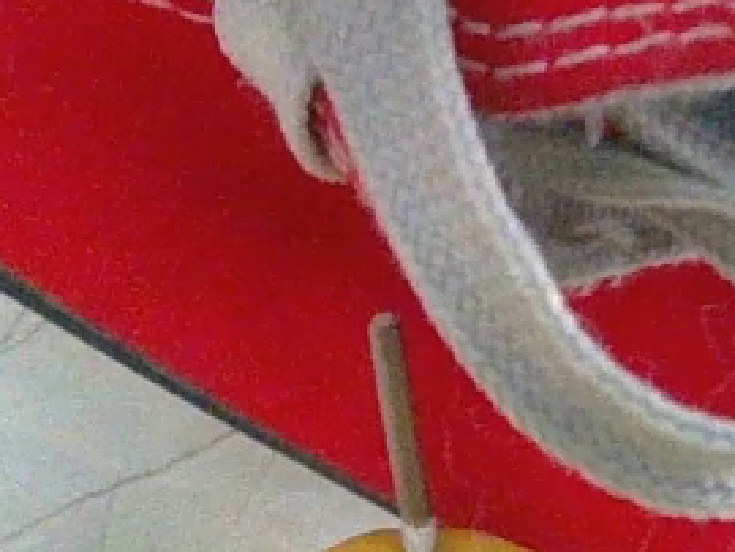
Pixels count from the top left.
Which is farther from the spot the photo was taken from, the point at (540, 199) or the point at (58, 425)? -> The point at (58, 425) sits farther back.
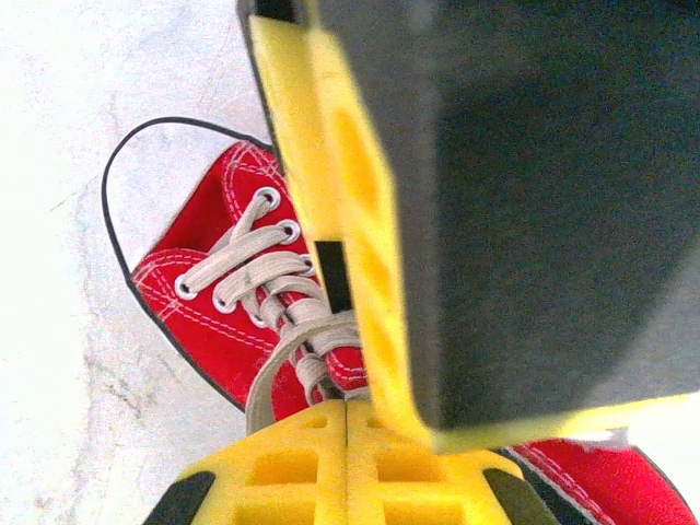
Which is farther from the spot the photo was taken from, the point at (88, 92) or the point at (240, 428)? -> The point at (88, 92) sits farther back.
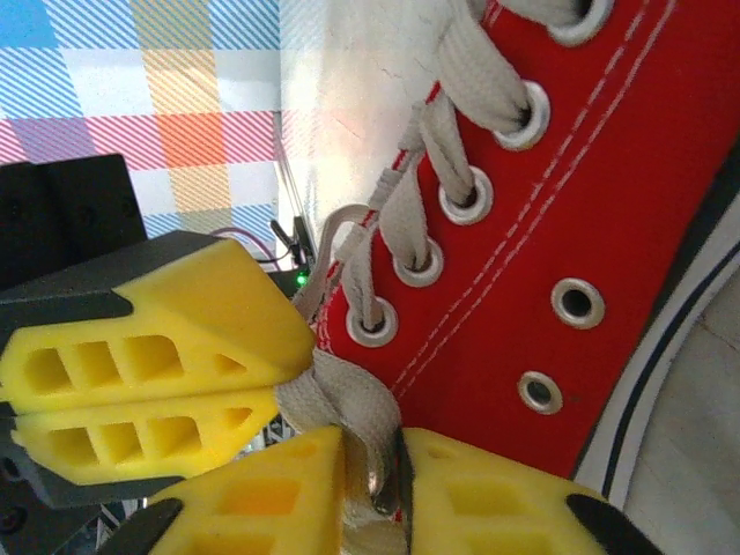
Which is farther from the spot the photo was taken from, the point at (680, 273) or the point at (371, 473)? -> The point at (371, 473) sits farther back.
